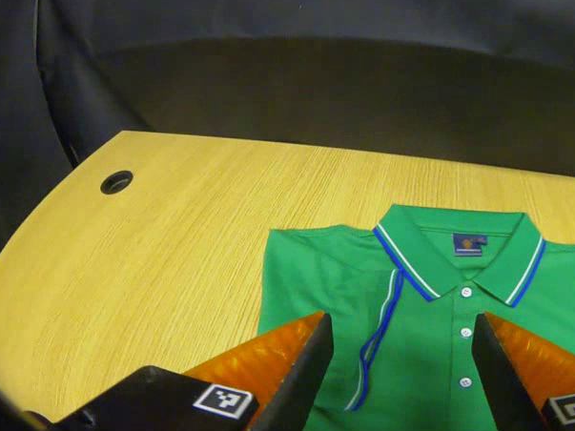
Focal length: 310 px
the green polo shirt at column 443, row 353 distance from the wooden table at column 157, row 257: 278 mm
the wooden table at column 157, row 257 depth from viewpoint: 298 mm
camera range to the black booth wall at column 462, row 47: 193 mm
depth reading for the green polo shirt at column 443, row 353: 179 mm
